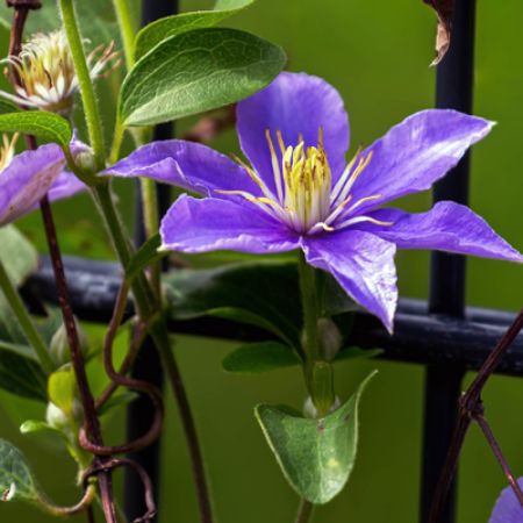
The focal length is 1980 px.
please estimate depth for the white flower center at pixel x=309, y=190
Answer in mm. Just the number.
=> 512
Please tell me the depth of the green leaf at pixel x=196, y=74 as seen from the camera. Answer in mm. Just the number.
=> 500
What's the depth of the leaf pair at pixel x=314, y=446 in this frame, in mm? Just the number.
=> 481
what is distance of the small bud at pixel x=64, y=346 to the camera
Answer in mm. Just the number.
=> 559
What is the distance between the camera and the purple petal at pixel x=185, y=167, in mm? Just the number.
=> 507
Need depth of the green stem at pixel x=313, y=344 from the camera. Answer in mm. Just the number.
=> 519
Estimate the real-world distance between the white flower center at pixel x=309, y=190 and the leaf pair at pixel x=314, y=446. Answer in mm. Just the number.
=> 71
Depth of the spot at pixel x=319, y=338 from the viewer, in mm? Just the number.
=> 529
